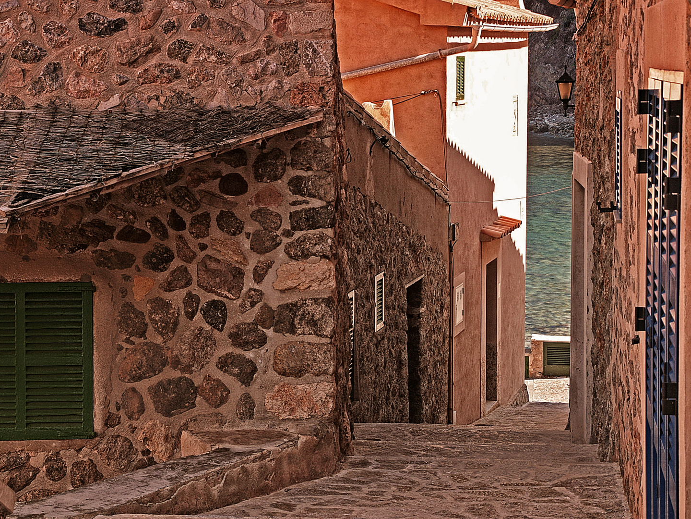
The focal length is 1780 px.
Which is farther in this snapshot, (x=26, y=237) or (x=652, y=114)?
(x=26, y=237)

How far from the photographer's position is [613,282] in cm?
1178

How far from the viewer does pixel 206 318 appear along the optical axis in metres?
11.6

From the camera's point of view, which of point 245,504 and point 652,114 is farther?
point 245,504

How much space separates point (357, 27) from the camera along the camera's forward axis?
27095 mm

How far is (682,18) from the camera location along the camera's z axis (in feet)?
18.9

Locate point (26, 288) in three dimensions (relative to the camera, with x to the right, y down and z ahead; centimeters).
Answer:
(-207, 19, 1152)

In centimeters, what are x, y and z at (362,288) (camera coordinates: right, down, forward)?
(16, 28, 1699)

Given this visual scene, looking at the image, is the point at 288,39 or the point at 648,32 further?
the point at 288,39

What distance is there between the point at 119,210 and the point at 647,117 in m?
4.44

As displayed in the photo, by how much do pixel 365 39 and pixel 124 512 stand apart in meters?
19.1

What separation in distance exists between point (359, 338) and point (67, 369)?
220 inches

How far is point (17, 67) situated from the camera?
37.3 ft

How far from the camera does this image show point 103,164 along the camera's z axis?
379 inches

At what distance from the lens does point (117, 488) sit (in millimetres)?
8925

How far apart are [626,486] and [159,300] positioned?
3.28 metres

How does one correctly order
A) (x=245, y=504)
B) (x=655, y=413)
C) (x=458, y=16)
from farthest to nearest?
(x=458, y=16) → (x=245, y=504) → (x=655, y=413)

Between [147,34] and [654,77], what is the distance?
197 inches

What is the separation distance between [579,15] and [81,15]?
746cm

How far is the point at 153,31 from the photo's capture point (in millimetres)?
11449

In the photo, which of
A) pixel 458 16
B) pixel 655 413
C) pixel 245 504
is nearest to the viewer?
pixel 655 413

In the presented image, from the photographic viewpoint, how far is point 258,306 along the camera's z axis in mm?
11615

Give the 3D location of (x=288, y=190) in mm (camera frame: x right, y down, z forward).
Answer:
(-372, -446, 11538)
